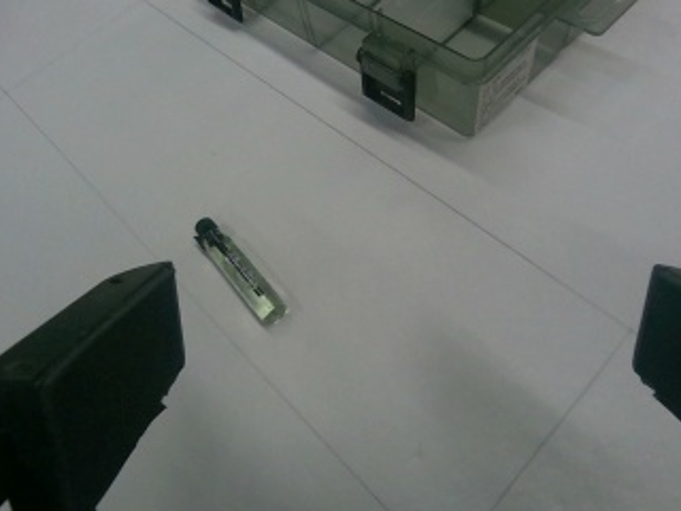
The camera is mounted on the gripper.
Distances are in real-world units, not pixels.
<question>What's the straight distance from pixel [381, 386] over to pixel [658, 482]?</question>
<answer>8.3cm</answer>
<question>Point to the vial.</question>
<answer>[241, 273]</answer>
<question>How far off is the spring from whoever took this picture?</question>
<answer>I can't find the spring in this picture.</answer>
